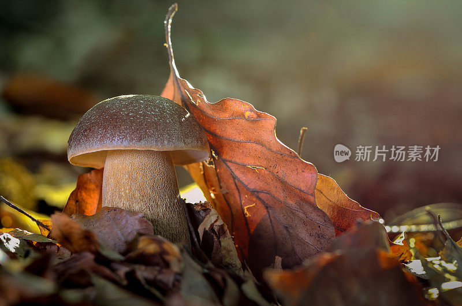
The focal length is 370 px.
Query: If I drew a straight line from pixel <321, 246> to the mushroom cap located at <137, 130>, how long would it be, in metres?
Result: Approx. 0.085 m.
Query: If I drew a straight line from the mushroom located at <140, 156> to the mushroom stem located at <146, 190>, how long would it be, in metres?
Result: Approx. 0.015 m.
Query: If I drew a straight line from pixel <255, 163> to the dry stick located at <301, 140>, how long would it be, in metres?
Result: Approx. 0.038 m.
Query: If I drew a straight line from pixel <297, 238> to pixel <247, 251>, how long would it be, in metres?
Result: Approx. 0.025 m.
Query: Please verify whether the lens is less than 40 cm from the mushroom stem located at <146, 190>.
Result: Yep.
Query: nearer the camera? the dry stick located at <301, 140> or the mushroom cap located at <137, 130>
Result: The mushroom cap.
